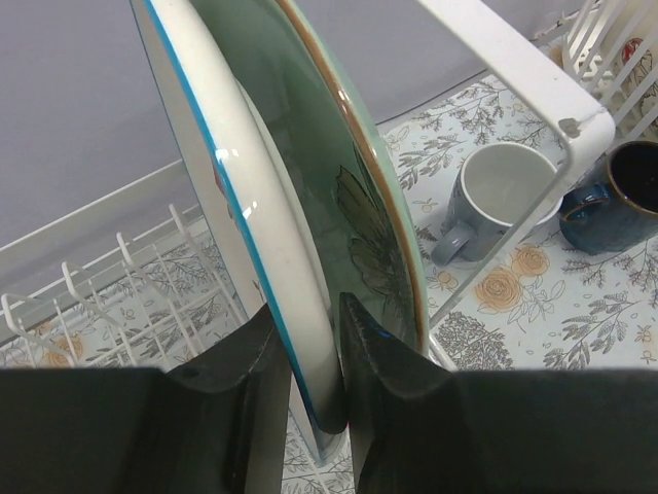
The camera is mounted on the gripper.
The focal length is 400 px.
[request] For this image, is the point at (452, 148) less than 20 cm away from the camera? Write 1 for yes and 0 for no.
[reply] 0
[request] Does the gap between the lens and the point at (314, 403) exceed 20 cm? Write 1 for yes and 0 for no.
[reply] 0
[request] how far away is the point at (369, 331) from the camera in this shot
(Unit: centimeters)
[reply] 10.2 cm
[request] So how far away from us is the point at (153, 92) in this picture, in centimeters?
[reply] 26.4 cm
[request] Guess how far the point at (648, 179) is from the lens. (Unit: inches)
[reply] 12.0 in
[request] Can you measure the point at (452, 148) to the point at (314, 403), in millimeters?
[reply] 346 mm
